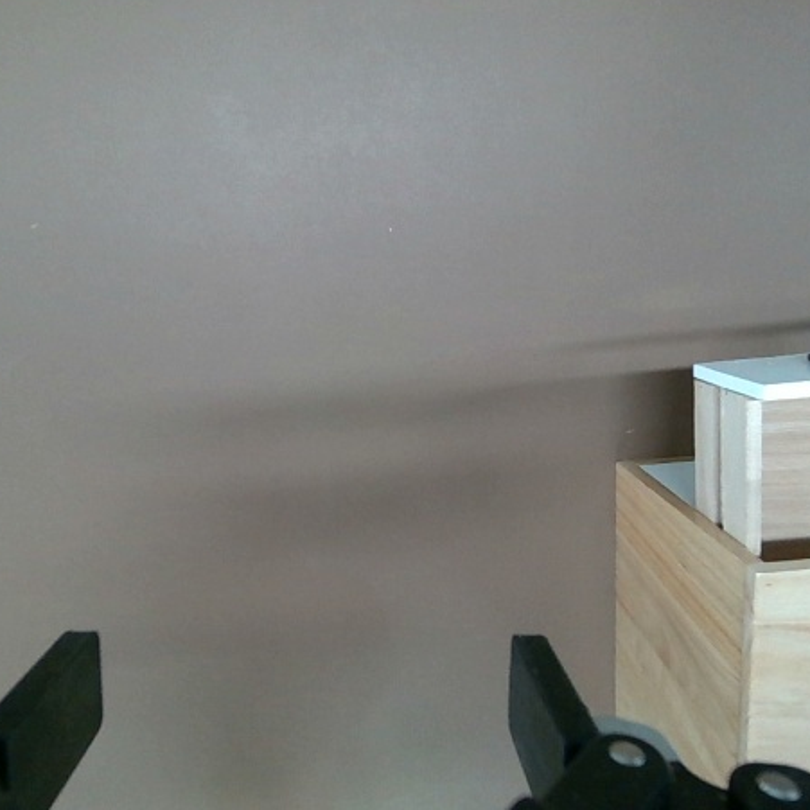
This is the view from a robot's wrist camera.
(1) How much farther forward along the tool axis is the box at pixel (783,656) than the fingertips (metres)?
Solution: 0.222m
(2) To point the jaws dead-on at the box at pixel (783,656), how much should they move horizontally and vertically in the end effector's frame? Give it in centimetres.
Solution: Right by 25.7cm, down by 11.2cm
